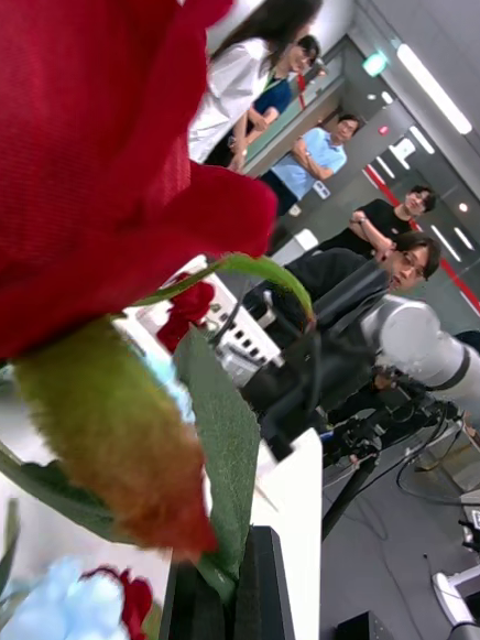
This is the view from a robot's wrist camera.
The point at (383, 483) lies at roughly 378.5 centimetres from the camera.
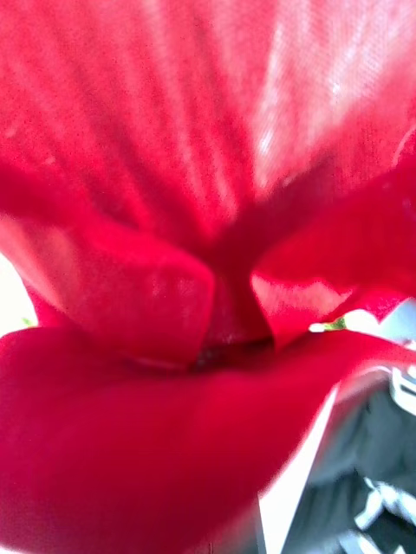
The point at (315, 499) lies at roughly 105.2 centimetres from the camera.
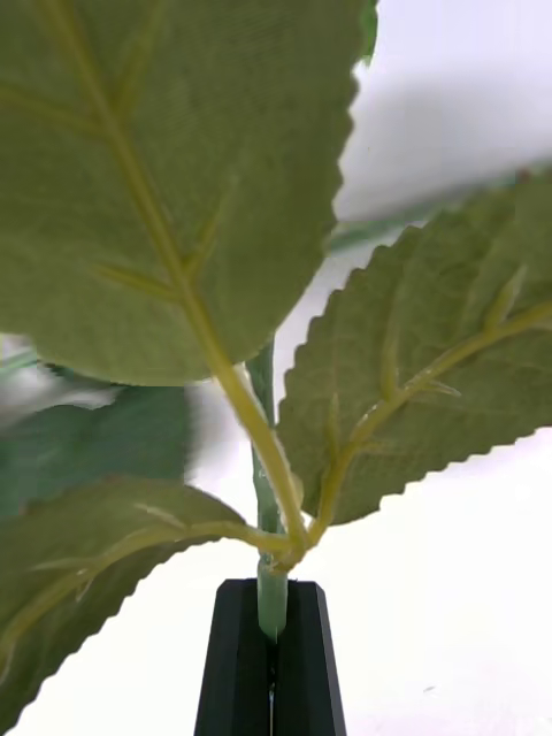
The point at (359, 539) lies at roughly 16.4 centimetres from the camera.
